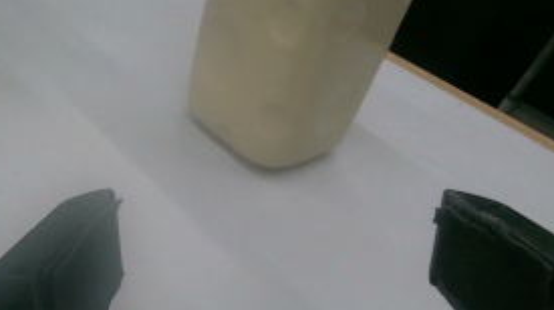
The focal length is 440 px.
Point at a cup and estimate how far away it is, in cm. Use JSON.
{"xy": [297, 51], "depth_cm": 19.2}
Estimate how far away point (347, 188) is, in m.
0.255
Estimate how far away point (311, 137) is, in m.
0.233
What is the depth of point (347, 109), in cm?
24.2
